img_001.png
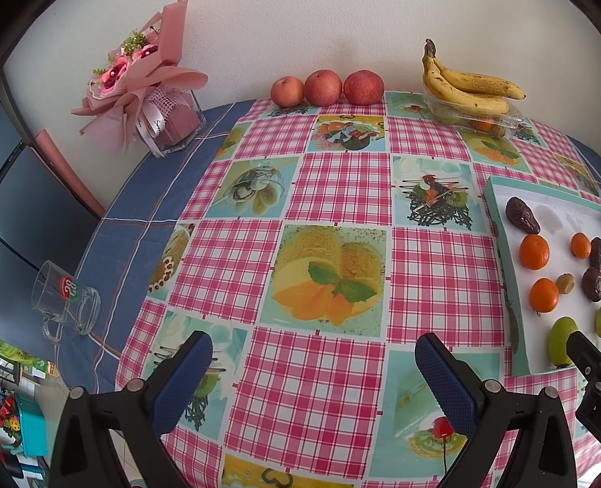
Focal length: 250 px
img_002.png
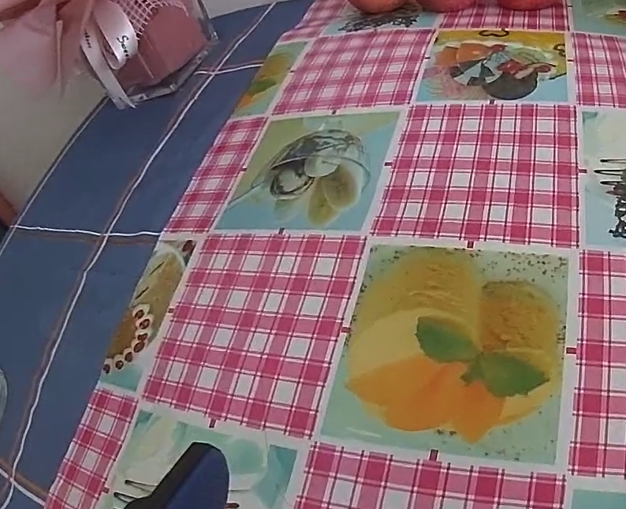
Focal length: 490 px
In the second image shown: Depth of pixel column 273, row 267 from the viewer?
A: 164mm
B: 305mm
B
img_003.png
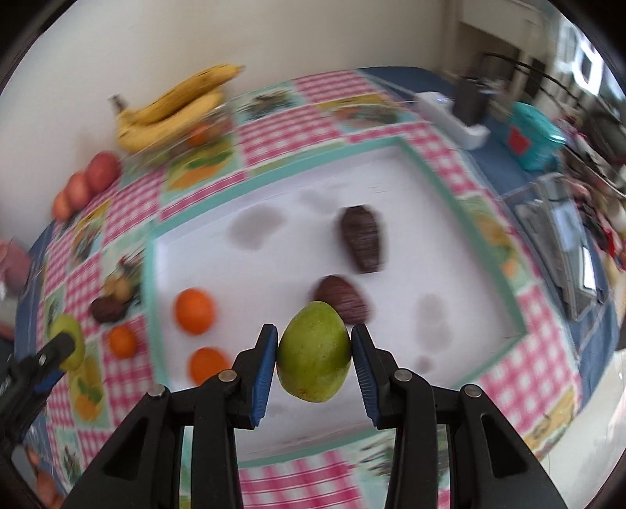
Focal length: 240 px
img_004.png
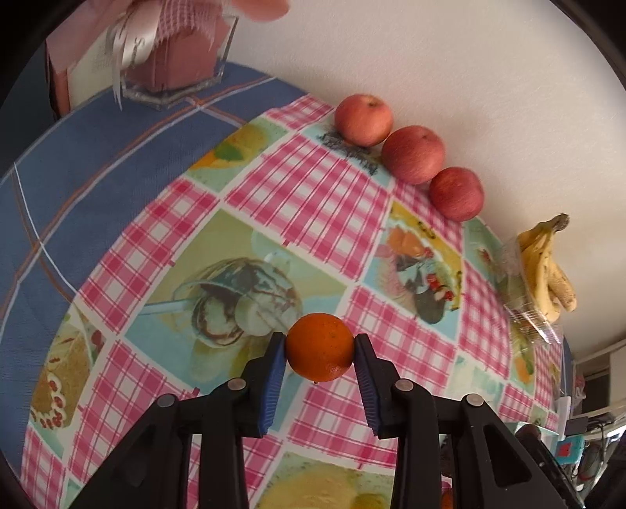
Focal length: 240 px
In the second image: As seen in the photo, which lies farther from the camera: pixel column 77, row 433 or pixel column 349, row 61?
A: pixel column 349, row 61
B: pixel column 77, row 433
A
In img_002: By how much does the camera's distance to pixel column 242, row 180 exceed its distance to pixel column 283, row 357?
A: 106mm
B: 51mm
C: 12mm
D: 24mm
A
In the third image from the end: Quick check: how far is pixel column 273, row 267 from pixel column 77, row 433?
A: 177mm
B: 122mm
A
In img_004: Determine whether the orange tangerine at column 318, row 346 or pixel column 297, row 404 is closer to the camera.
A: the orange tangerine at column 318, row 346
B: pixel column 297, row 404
A
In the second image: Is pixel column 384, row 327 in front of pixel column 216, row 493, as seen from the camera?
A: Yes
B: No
B
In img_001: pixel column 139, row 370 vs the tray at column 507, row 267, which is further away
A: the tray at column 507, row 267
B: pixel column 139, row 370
B
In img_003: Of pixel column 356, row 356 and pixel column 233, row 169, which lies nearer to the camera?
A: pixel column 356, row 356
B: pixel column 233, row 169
A
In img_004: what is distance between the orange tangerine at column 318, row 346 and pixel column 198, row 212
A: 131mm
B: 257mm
A
